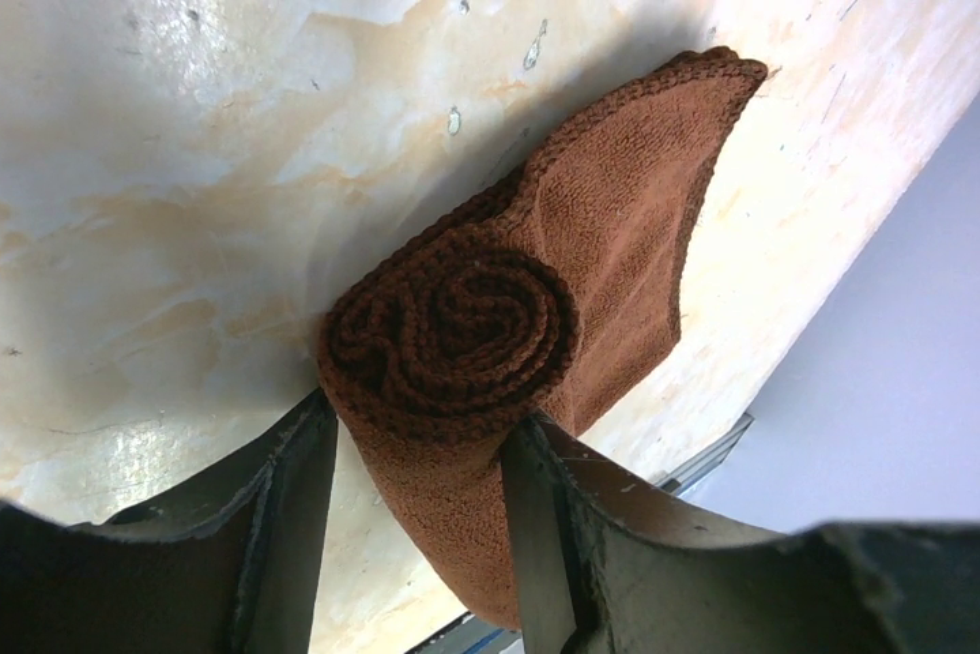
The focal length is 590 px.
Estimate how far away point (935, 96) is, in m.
0.403
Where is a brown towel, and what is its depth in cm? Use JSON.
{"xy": [513, 316], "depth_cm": 13.3}
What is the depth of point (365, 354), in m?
0.130
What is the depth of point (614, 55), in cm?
15.0
